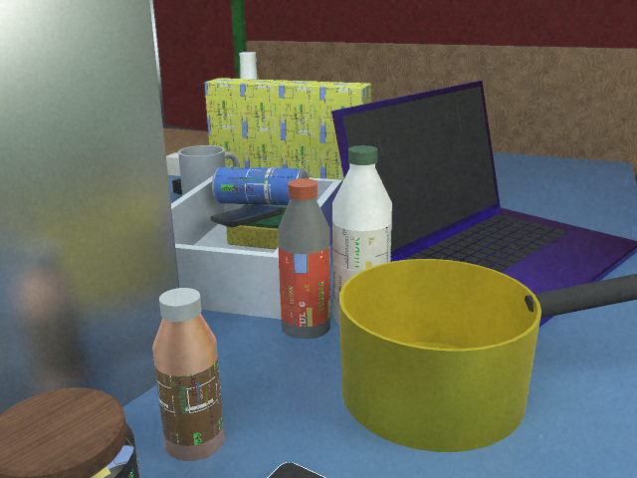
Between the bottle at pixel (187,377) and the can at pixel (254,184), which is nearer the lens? The bottle
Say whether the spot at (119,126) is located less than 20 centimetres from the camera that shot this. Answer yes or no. No
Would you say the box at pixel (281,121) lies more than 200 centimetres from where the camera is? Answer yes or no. No
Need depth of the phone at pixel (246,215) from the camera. 80.0 centimetres
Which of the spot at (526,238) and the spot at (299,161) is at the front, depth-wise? The spot at (526,238)
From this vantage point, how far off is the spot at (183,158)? 102.4 centimetres
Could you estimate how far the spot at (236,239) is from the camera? 90.4 centimetres
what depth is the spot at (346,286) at 57.6 centimetres
